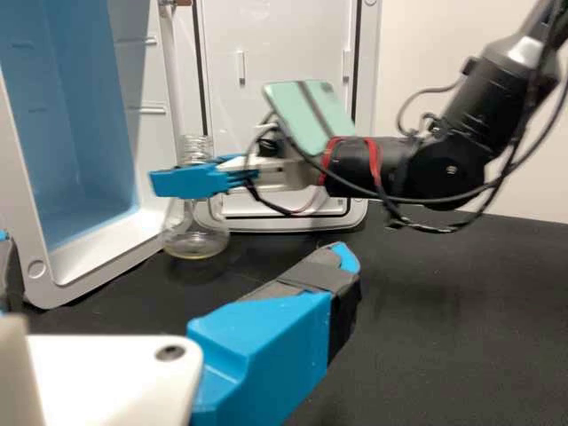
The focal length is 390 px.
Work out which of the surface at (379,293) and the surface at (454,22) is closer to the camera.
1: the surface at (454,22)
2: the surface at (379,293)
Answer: 2
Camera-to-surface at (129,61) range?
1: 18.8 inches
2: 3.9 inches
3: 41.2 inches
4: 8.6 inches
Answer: 1
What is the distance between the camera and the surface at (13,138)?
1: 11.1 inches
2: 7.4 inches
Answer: 1
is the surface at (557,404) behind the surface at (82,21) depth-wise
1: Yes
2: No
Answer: 2
